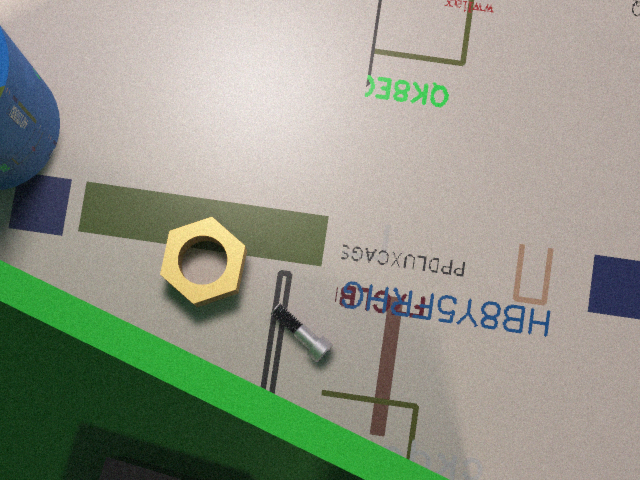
Prompt: Looking at this photo, what's the depth of the bolt at <303, 333>? Tell me briefly.
Response: Estimated at 724 millimeters.

Prompt: So how far away from us is the spot at pixel <55, 122> in this picture? Tell me briefly.
Response: The camera is 731 millimeters from the spot at pixel <55, 122>.

Prompt: If I drew a straight line from the bolt at <303, 333> to the nut at <192, 237>, how long would it be? Tell me briefly.
Response: Looks like 73 millimeters.

